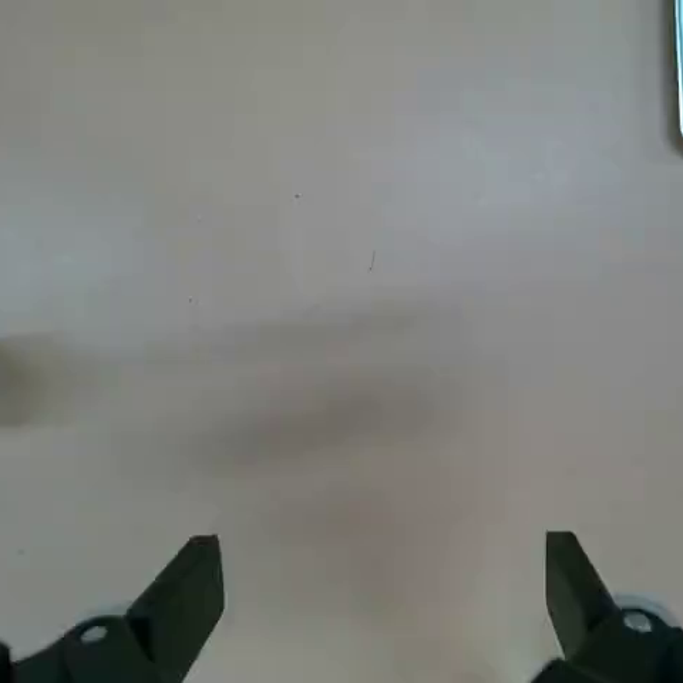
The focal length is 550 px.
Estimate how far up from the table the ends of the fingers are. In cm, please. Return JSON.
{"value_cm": 41.7}
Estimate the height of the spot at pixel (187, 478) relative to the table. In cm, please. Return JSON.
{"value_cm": 0.0}
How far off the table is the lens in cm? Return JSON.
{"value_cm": 56.0}
